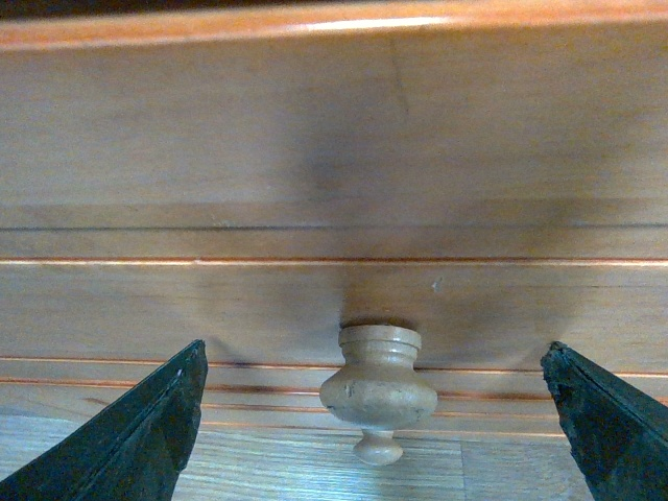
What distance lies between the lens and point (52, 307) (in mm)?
90

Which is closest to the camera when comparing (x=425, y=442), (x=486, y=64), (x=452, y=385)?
(x=486, y=64)

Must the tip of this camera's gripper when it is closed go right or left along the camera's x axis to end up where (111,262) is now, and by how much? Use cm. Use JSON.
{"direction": "left", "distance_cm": 4.7}

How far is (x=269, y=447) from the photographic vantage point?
385 millimetres

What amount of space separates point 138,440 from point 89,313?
0.036m

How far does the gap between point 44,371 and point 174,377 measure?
9.6cm

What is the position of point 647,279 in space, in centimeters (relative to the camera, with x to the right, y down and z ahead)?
(5.3, 0.4, 7.0)

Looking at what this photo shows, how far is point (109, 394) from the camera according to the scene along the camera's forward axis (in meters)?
0.172

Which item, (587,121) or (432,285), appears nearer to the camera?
(587,121)

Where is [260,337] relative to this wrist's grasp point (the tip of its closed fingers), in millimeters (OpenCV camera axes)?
(-26, -2, 2)

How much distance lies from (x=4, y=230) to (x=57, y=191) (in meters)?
0.017

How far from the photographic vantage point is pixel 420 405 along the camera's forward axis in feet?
0.279

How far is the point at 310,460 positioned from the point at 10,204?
37.4cm

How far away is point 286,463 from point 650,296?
368 millimetres

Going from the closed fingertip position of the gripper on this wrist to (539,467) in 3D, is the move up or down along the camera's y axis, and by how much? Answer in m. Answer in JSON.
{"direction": "down", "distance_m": 0.163}

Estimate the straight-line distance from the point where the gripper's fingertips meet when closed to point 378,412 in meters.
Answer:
0.019

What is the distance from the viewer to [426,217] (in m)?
0.058

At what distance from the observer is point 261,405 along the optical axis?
0.565 feet

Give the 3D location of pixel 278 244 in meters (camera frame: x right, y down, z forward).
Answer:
(-0.009, -0.002, 0.065)

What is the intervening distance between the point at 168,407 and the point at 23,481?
0.024 metres

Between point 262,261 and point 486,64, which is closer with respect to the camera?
point 486,64

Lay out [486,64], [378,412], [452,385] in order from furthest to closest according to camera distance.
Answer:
[452,385] > [378,412] > [486,64]

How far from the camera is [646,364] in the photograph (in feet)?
0.351

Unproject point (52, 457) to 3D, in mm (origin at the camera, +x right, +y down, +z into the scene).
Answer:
(-43, 31, 63)

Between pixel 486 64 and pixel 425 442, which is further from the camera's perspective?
pixel 425 442

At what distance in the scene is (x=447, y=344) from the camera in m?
0.101

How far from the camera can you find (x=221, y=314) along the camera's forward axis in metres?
0.091
